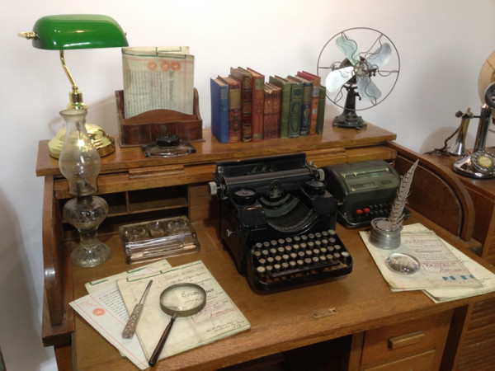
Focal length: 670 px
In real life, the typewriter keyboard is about 0.27 meters long.
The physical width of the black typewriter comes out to 0.32 meters.
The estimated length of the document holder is 0.25 meters.
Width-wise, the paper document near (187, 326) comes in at 0.22 meters.
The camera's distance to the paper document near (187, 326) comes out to 1.61 meters.
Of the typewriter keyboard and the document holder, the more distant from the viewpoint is the document holder.
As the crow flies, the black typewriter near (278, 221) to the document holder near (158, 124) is 0.48 meters.
